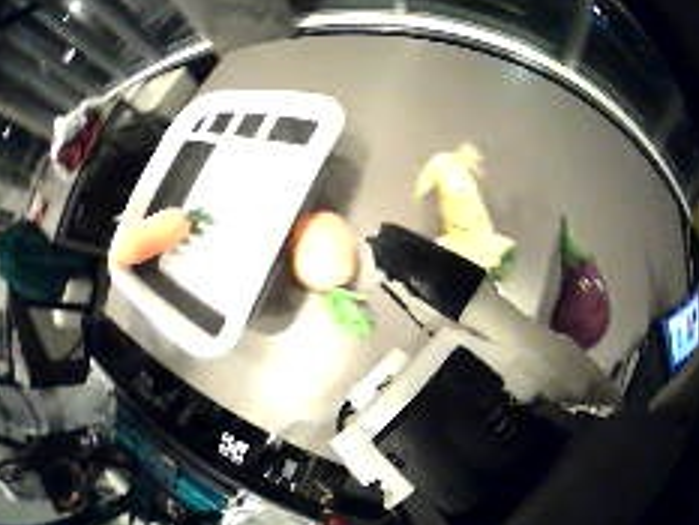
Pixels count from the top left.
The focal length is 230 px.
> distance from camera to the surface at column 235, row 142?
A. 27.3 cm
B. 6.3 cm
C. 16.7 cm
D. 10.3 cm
A
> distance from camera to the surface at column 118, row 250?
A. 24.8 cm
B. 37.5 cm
A
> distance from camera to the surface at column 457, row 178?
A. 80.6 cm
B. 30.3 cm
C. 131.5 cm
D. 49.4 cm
B
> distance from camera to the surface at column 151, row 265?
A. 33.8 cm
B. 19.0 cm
A
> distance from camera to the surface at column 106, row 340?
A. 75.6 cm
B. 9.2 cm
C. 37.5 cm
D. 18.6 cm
A
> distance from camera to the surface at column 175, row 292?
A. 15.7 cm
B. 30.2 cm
B
